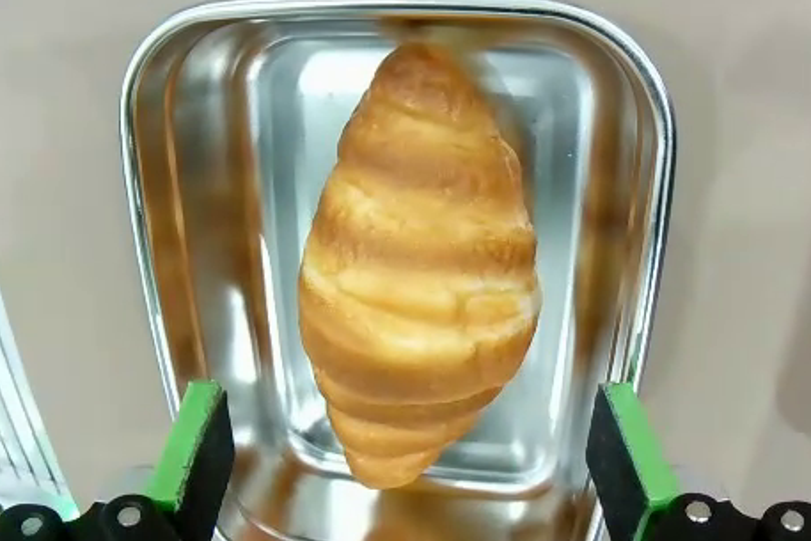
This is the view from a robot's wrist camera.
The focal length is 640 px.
How far into the scene is the steel container located at (155, 314), counting from the camera?
around 16.4 centimeters
What depth does the camera see the golden croissant located at (419, 261) at?
around 15.9 centimeters
will need to grip the golden croissant located at (419, 261), how wide is it
around 6.3 centimeters
